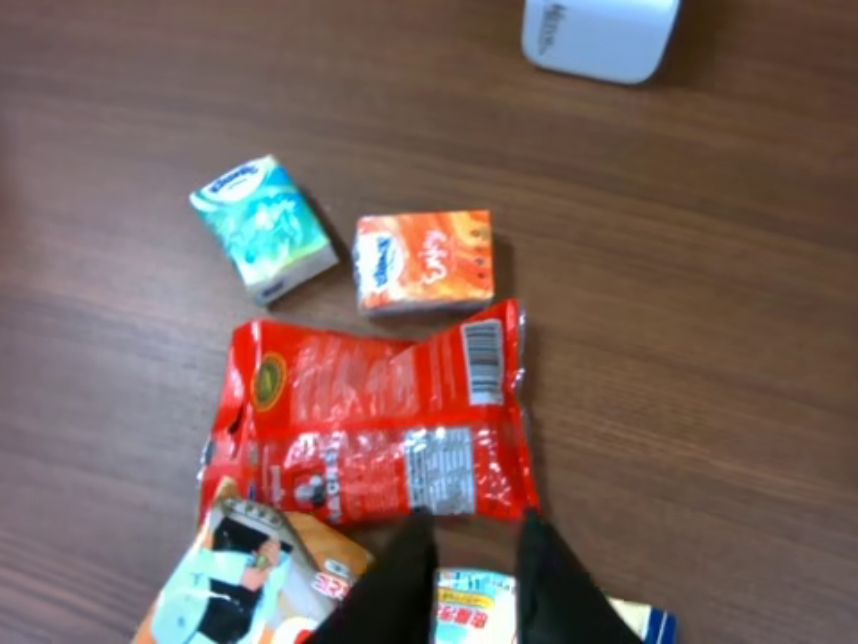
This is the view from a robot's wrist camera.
(1) how long the teal pack located at (x=263, y=226) in real life
Give it in centimeters.
Solution: 7.5 cm
(2) Guess how far the teal pack located at (x=263, y=226) is from the lens. Give it in centimeters.
Solution: 31.7 cm
(3) Grasp planning: width of the teal pack located at (x=263, y=226)? Give it in centimeters.
Solution: 5.2 cm
(4) width of the orange pack located at (x=424, y=260)? Give it in centimeters.
Solution: 7.4 cm
(5) Measure the red bag located at (x=376, y=421) to the orange pack located at (x=424, y=260), straight line. Give it in centimeters.
Solution: 8.8 cm
